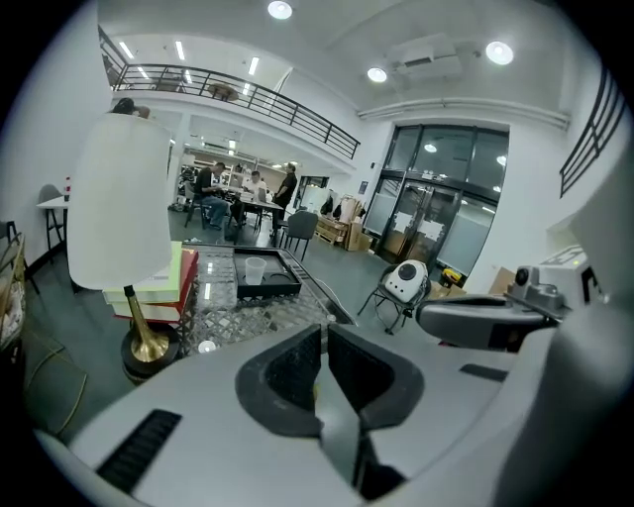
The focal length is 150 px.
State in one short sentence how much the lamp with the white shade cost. I can't tell from the photo what the lamp cost.
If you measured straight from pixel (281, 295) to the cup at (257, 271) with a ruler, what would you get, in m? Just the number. 0.13
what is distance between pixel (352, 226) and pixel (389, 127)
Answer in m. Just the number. 3.86
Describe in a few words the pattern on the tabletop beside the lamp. Mottled grey with a shiny, textured look
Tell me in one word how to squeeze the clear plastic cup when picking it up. Gently
